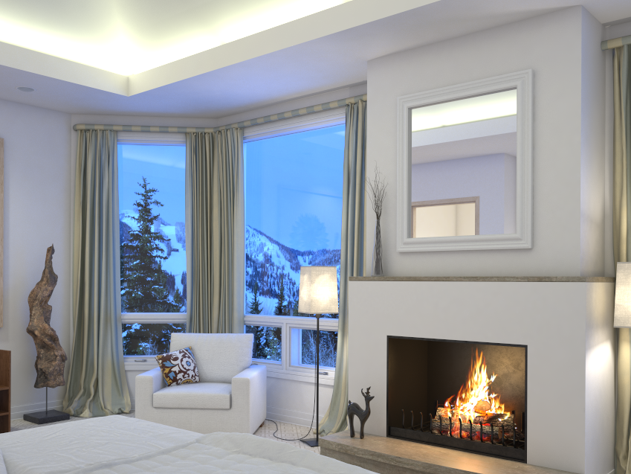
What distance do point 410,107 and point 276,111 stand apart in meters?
1.60

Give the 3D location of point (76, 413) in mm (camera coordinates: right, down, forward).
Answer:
(-1940, 1431, 5281)

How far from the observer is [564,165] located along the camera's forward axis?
3.39m

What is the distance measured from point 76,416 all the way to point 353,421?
8.48ft

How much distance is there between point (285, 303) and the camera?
5245 mm

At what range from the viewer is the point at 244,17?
14.1 feet

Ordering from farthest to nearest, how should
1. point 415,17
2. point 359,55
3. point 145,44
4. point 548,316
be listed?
point 145,44
point 359,55
point 415,17
point 548,316

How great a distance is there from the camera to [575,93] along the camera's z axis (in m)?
3.38

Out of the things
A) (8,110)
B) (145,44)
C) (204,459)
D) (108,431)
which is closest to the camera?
(204,459)

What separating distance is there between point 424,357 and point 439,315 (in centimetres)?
63

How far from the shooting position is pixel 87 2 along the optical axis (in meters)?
4.56

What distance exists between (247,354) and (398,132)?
1.99 m

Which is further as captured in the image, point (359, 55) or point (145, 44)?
point (145, 44)

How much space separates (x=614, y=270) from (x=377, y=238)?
52.7 inches

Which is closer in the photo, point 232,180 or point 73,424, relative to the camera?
point 73,424

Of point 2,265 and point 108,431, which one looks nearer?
point 108,431

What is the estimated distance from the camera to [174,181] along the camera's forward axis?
5.77 metres

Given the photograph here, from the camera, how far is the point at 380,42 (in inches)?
155

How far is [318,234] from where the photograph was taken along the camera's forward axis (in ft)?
16.6

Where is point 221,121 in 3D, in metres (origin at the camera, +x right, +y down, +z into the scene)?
(-0.80, -0.98, 5.73)

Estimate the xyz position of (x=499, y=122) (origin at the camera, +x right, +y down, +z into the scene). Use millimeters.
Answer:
(1003, -621, 3625)

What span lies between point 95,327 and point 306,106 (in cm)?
250

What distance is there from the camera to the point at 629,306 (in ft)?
10.3
